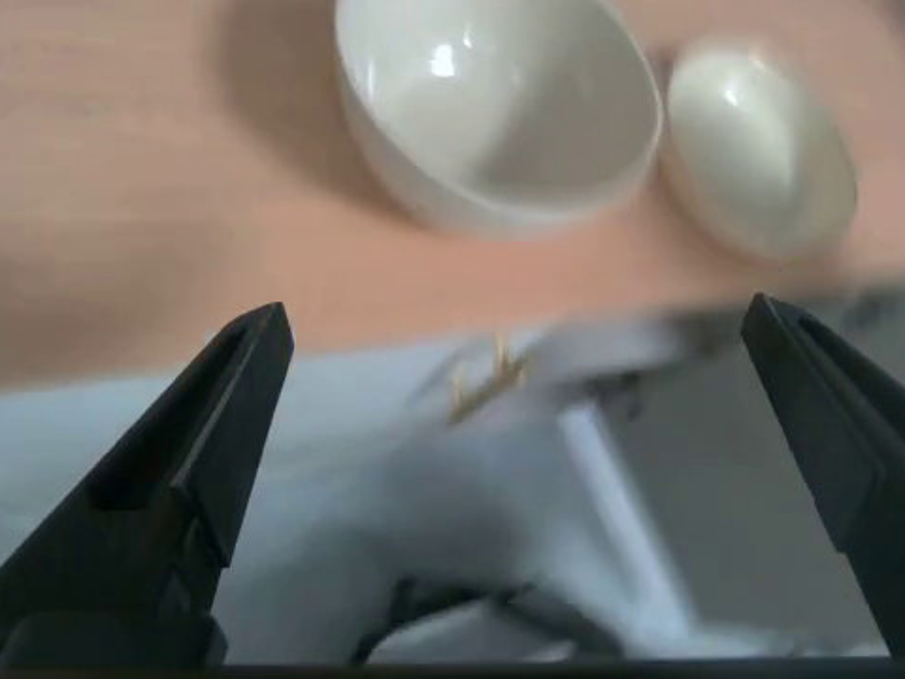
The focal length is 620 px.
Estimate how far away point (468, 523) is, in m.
1.04
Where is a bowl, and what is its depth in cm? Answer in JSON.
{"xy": [755, 157], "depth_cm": 37.8}
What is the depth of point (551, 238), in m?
0.29
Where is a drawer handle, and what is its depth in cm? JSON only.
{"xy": [470, 398], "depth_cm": 45.3}
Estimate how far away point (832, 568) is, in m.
0.72
